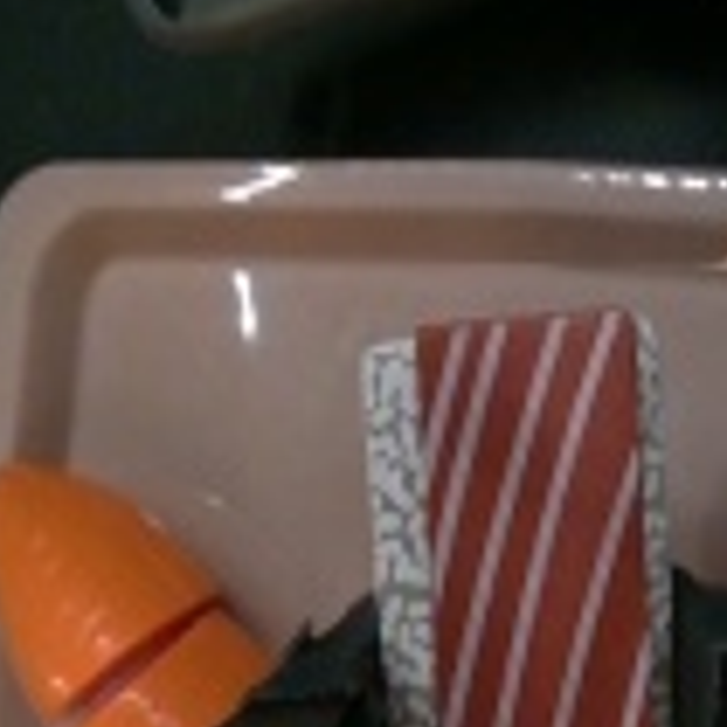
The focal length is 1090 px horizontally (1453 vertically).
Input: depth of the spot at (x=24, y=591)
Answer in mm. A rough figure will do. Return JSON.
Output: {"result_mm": 184}
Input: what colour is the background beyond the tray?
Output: very dark green, almost black
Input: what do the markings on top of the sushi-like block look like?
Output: it has thin, pale diagonal stripes running across it.
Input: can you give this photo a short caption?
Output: a toy carrot and a striped block-like piece in a pale tray with rounded corners.
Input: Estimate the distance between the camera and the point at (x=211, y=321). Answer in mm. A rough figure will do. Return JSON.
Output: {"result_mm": 208}
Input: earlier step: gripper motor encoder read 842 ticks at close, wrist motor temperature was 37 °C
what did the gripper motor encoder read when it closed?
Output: it read 842 ticks at close.
